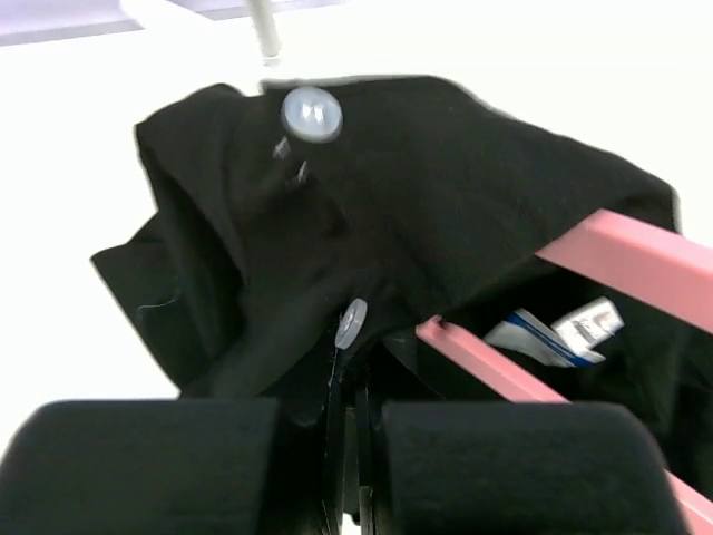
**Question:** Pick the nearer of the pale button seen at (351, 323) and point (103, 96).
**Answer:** Should be the pale button seen at (351, 323).

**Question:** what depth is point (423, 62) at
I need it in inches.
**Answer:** Roughly 17.8 inches from the viewpoint.

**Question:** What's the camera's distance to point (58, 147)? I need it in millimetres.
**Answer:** Its depth is about 430 millimetres.

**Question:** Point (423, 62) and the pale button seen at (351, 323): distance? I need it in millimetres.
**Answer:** About 404 millimetres apart.

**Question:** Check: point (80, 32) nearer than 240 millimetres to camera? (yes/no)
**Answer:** no

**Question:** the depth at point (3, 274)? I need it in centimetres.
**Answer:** About 39.5 centimetres.

